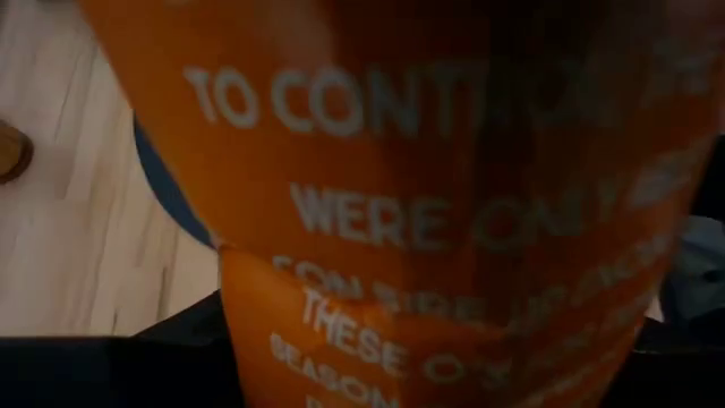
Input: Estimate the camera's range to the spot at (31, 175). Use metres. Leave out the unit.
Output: 0.368
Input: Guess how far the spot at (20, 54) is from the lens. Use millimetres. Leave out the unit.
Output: 409
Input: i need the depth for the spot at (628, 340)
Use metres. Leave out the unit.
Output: 0.059
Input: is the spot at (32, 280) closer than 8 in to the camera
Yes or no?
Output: No
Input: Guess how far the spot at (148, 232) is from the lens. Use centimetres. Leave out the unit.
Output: 35.8
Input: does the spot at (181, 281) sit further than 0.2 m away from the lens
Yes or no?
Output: Yes
